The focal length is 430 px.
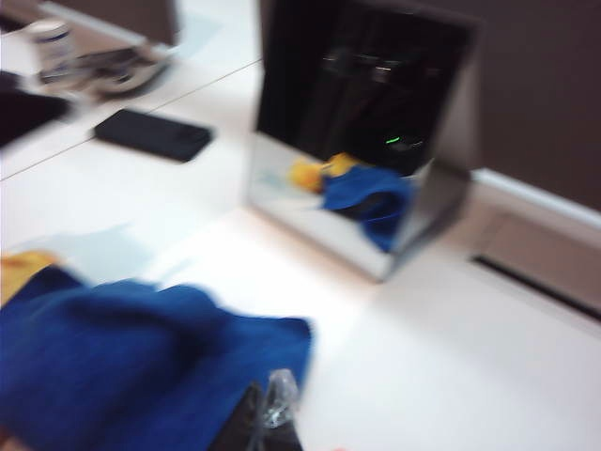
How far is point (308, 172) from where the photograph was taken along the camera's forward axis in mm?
445

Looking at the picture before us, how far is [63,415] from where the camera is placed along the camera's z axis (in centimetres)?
26.6

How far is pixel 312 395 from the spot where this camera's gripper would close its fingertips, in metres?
0.26

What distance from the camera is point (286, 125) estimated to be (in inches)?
17.38

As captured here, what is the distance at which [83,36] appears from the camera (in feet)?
2.95

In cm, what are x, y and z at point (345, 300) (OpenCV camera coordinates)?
(3.7, 7.2, 40.6)

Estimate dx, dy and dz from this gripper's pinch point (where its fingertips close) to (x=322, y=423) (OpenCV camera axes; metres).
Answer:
(0.021, 0.113, 0.227)

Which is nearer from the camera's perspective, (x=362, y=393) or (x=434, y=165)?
(x=362, y=393)

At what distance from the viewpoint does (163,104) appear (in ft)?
2.24

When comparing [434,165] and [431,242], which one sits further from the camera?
[431,242]

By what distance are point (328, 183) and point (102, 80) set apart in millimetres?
454

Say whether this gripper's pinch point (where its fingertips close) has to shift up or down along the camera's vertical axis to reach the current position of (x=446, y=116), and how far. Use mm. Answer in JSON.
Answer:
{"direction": "up", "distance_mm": 123}

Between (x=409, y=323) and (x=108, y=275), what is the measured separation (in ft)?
0.97

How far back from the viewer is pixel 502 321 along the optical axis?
39.0 cm

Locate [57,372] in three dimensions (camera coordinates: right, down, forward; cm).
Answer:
(-16.0, 9.6, 27.7)

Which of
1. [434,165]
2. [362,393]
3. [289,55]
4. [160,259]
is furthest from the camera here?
[160,259]

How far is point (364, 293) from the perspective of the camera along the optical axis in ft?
1.35

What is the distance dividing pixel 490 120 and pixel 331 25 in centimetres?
22.7

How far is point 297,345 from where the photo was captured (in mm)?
360

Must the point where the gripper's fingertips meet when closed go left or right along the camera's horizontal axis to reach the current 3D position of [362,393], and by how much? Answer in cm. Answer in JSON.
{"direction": "right", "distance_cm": 5.3}

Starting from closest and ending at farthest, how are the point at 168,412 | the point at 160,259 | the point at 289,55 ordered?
the point at 168,412
the point at 289,55
the point at 160,259

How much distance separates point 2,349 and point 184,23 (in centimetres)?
84.1

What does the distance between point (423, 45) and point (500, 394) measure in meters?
0.28

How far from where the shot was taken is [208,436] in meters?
0.30

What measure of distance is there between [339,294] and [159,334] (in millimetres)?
173

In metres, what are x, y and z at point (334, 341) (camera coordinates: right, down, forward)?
(0.025, 0.103, 0.374)

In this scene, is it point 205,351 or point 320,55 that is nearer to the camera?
point 205,351
